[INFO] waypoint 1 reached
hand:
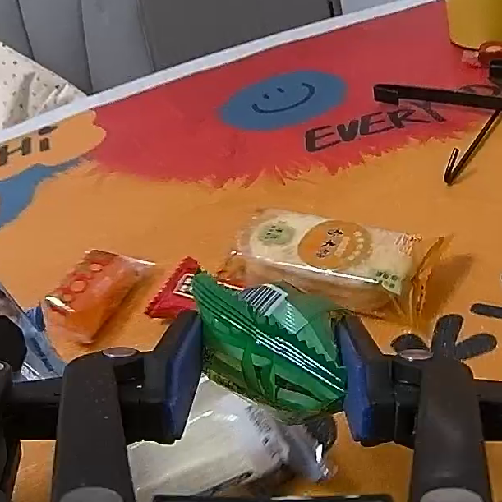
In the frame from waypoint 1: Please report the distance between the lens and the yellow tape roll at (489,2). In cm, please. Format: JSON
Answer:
{"estimate_cm": 44.0}
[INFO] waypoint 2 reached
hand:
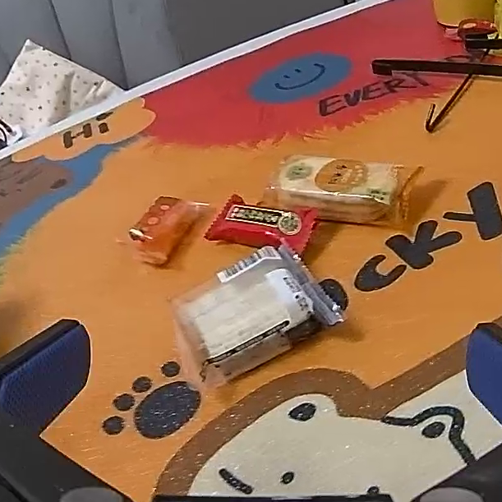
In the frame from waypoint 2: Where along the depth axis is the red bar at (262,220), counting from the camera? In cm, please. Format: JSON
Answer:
{"estimate_cm": 36.9}
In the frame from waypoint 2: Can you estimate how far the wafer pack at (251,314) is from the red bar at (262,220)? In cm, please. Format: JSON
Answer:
{"estimate_cm": 8.5}
